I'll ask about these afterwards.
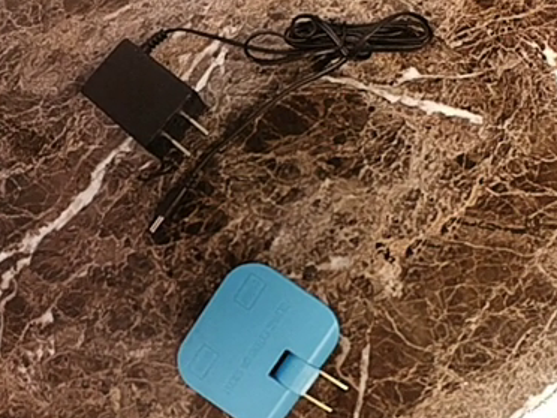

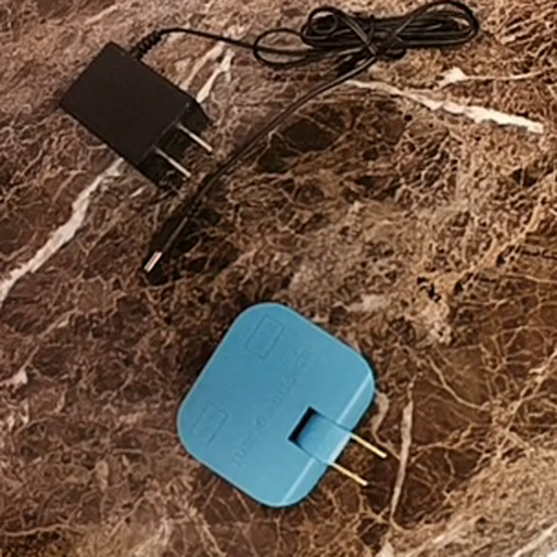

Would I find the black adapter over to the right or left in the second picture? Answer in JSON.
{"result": "left"}
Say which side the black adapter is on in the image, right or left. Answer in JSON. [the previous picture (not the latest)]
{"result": "left"}
